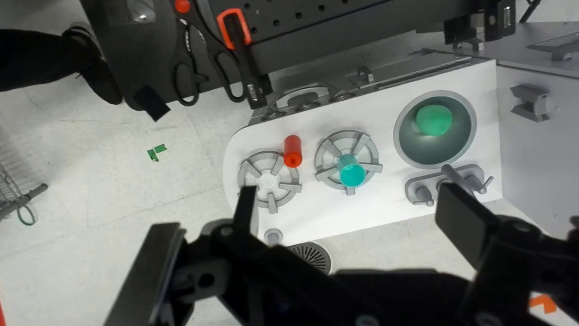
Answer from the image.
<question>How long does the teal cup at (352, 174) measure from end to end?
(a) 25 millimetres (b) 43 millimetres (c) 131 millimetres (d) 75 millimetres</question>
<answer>(d) 75 millimetres</answer>
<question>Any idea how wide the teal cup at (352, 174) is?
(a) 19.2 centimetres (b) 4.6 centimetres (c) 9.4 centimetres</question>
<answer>(b) 4.6 centimetres</answer>
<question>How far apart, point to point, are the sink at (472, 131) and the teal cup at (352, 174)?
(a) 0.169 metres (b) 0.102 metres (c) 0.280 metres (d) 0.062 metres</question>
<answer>(c) 0.280 metres</answer>
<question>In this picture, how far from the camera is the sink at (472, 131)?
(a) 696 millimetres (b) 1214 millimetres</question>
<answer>(a) 696 millimetres</answer>
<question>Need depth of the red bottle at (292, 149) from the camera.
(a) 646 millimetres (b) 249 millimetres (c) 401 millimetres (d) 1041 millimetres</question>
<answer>(a) 646 millimetres</answer>
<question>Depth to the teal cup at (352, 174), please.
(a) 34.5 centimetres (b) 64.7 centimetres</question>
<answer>(b) 64.7 centimetres</answer>
